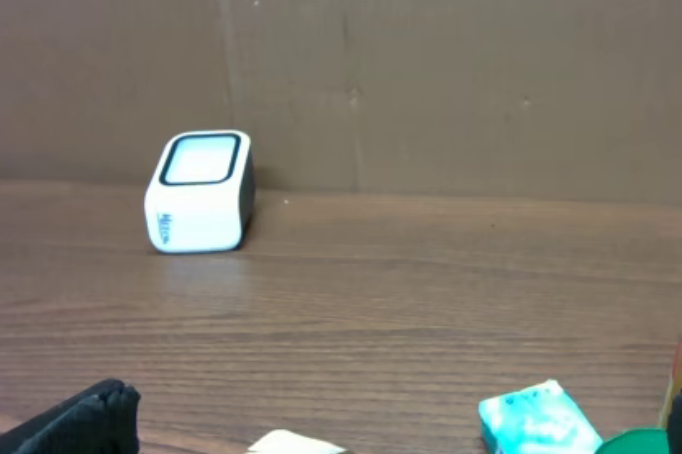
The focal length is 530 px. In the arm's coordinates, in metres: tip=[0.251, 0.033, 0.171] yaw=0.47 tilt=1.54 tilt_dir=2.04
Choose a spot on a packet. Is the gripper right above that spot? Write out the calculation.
Packet: pixel (541, 438)
Going straight down, the gripper lands: below the picture
Gap right in the picture ~ 0.062 m
Gap up in the picture ~ 0.129 m
Picture right, in the arm's axes = (cos(yaw), sin(yaw)) = (cos(0.47), sin(0.47)) = (0.892, 0.453)
Picture up, in the arm's axes = (-sin(yaw), cos(yaw)) = (-0.453, 0.892)
Move = gap right * picture right + gap up * picture up = 0.062 * (0.892, 0.453) + 0.129 * (-0.453, 0.892) = (-0.003, 0.143) m
Target = tip + move = (0.251, 0.033) + (-0.003, 0.143) = (0.248, 0.176) m
Distance to move = sqrt((-0.003)**2 + 0.143**2) = 0.143 m
Lined up (within 0.02 m)? 0.143 >= 0.02, so no
